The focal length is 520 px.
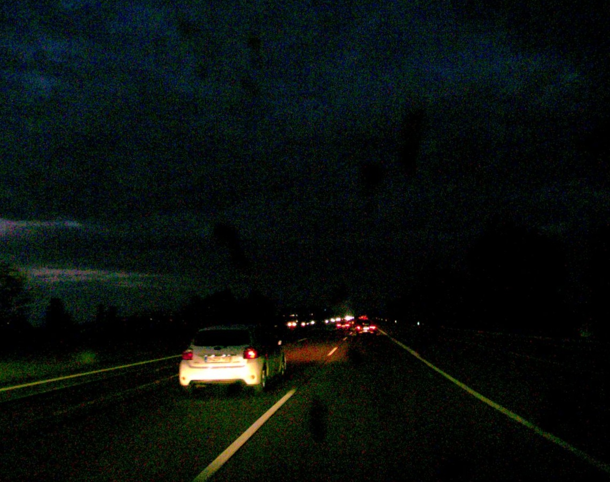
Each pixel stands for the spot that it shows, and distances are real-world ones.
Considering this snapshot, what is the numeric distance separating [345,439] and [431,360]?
12.4 meters

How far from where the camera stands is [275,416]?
813 centimetres

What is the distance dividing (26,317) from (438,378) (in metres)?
50.8

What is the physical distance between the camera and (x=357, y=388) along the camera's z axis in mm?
11143

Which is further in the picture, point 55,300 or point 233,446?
point 55,300

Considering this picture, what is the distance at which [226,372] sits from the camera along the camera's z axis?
9.28 metres

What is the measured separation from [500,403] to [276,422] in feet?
13.2

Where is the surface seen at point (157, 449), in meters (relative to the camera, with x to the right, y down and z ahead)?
(-1.77, 2.49, 6.21)

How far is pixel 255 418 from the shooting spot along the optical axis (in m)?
7.98

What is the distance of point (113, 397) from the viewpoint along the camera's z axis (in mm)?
9982

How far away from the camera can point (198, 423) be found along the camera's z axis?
785cm

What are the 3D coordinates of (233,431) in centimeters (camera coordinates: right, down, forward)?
(-98, 259, 702)

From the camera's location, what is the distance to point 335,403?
9211mm

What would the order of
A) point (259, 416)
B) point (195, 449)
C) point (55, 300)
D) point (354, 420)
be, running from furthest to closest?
point (55, 300)
point (259, 416)
point (354, 420)
point (195, 449)

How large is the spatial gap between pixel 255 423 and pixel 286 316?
70083 millimetres

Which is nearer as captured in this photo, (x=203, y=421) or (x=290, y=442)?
(x=290, y=442)

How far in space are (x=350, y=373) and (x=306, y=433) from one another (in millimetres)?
7927

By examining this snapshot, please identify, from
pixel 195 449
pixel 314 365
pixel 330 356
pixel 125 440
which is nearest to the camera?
pixel 195 449

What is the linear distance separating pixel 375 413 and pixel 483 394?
2948 millimetres

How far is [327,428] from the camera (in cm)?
706

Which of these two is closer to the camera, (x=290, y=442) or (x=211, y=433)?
(x=290, y=442)

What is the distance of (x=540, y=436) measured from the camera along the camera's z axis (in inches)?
235

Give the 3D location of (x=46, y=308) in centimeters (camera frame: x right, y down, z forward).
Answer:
(-2732, 728, 5836)
